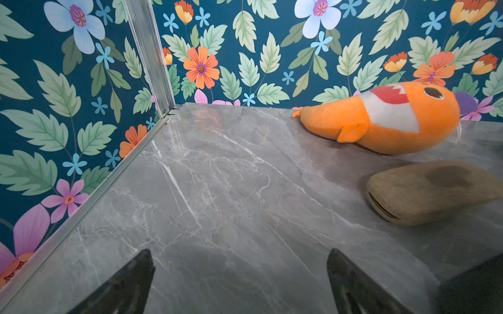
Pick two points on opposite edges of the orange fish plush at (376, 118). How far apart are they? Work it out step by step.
Actual size ≈ 9.6 cm
Edge pixels: (370, 89), (385, 153)
Apparent size = sqrt((385 - 370)^2 + (153 - 89)^2) = 66 px
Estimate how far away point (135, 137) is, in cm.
40.0
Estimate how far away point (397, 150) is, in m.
0.26
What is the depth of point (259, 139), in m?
0.34
